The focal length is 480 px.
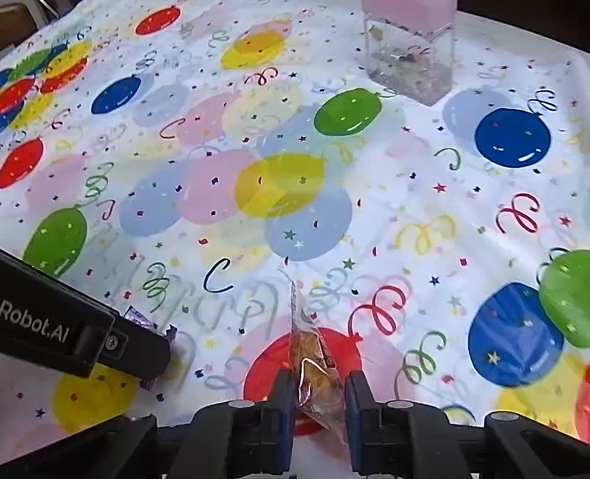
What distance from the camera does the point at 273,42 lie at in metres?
0.339

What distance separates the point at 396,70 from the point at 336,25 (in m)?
0.095

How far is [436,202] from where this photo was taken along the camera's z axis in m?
0.229

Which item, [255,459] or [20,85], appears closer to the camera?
[255,459]

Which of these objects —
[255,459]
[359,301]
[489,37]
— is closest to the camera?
[255,459]

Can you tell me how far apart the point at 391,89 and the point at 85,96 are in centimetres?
23.4

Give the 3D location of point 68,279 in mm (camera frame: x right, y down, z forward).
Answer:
(-124, 20, 240)

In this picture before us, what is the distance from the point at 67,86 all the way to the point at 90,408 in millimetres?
285

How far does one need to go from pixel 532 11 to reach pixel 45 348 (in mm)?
2006

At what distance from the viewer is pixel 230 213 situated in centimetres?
24.7

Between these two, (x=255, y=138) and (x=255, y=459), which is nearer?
(x=255, y=459)

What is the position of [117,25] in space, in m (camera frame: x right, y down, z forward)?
(-0.174, -0.209, 0.412)

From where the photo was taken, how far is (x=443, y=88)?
10.64 inches

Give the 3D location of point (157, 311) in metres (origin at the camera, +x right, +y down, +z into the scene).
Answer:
(-0.065, 0.034, 0.220)

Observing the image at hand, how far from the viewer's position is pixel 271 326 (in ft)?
0.677

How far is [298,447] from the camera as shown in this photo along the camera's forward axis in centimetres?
17.4

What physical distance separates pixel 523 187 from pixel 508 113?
59mm

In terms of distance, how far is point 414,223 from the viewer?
0.737 feet

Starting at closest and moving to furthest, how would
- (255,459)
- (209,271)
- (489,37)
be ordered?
(255,459) < (209,271) < (489,37)

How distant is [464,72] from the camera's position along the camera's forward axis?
0.287 meters

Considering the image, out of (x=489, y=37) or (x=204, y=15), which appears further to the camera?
(x=204, y=15)

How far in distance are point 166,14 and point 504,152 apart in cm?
33.0

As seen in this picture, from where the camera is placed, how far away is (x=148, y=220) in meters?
0.254
